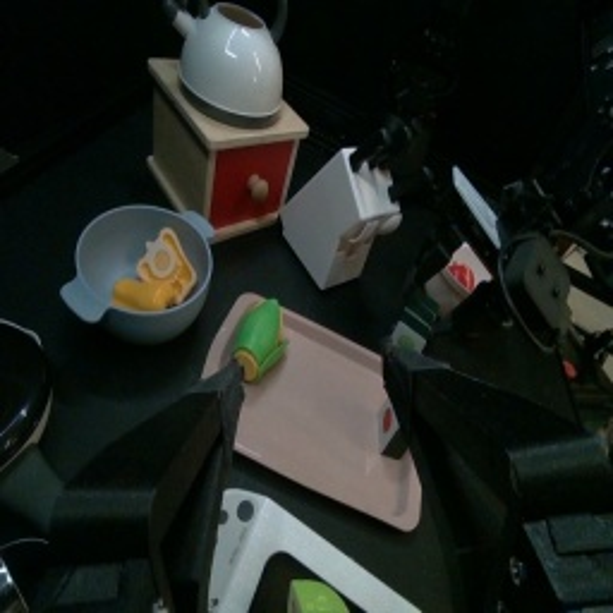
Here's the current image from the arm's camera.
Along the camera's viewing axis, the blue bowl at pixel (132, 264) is 0.44 meters out.
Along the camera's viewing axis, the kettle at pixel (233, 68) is 0.45 meters out.
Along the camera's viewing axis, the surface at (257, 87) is 0.46 meters out.
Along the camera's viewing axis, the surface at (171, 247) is 0.43 meters out.
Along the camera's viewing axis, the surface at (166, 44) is 0.72 meters out.
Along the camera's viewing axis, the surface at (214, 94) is 0.46 meters out.
